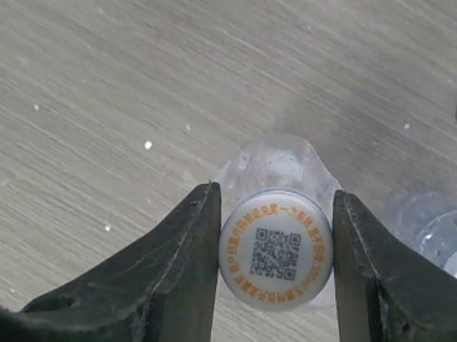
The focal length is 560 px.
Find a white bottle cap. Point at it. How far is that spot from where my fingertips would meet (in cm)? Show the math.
Where the fingertips would meet: at (275, 201), depth: about 14.9 cm
White bottle cap: at (277, 239), depth: about 13.3 cm
Forward = object depth - fingertip depth = 13.3 - 14.9 = -1.6 cm
Right of the fingertips: about 0.1 cm
Down from the fingertips: about 0.7 cm
Straight-line distance = sqrt(forward^2 + right^2 + down^2) = sqrt((-1.6)^2 + 0.1^2 + 0.7^2) = 1.7 cm
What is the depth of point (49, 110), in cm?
37.8
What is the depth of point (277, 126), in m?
0.376
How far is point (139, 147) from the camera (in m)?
0.377
